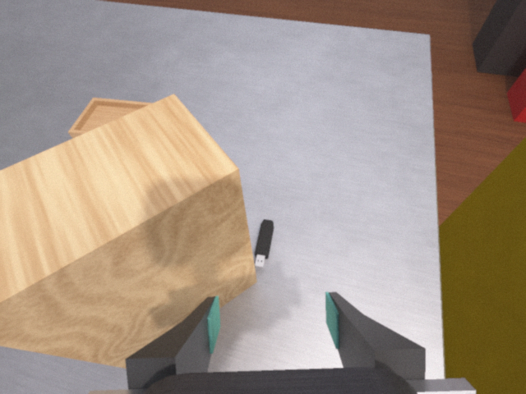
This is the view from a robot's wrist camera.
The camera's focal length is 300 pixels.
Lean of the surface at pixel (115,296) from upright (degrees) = 0
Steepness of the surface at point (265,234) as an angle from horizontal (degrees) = 0
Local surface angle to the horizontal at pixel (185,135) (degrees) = 0
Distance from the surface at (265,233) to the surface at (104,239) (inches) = 7.7
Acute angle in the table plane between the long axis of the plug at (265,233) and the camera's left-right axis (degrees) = 79
